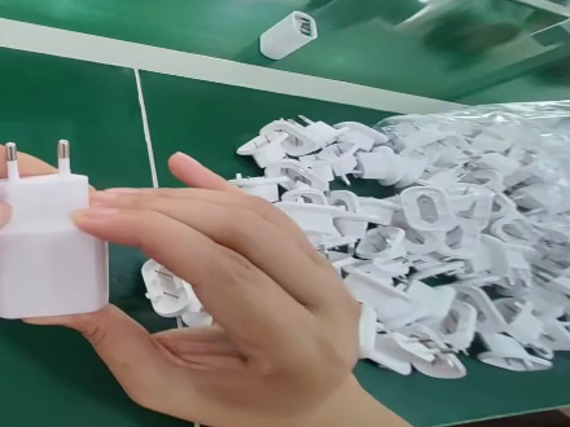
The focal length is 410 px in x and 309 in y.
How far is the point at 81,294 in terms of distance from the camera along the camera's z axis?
0.479 feet

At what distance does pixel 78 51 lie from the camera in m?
0.294

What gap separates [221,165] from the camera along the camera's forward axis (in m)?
0.365

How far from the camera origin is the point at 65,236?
0.434ft

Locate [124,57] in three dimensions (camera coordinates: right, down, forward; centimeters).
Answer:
(-11.3, -17.4, 32.9)

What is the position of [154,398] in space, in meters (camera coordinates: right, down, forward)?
(-0.044, 0.090, 0.165)

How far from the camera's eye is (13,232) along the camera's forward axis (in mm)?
123

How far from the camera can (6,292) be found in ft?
0.429

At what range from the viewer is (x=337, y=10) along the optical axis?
3.571 feet

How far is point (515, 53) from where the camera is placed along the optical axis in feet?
5.657

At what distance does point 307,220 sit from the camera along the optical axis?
36.0 centimetres

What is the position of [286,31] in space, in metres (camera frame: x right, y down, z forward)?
(0.013, -0.254, 0.482)
